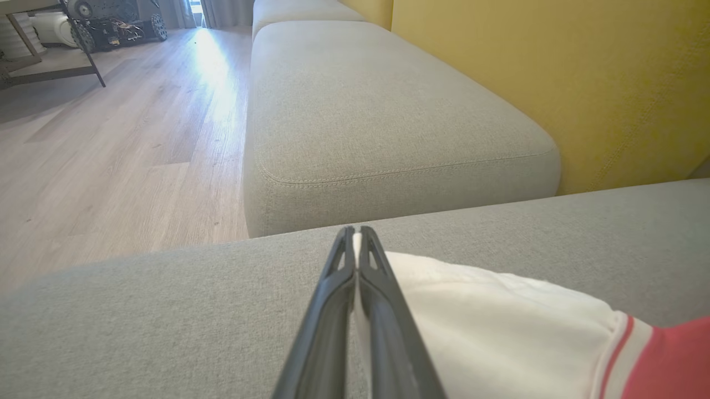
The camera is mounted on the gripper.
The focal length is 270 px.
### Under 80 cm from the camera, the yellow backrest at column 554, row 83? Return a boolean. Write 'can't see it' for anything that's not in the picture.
true

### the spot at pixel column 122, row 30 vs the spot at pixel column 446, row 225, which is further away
the spot at pixel column 122, row 30

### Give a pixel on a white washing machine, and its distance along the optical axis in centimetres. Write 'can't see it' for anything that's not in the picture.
can't see it

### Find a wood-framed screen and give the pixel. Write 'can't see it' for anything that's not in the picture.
can't see it

